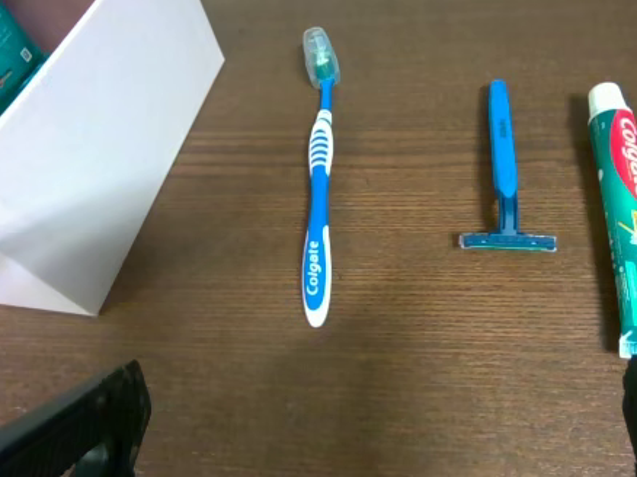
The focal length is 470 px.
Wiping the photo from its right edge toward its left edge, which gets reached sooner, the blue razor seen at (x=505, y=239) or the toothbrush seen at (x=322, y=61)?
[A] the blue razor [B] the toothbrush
[A] the blue razor

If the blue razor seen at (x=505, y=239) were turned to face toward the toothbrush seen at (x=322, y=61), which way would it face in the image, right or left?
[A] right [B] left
[B] left

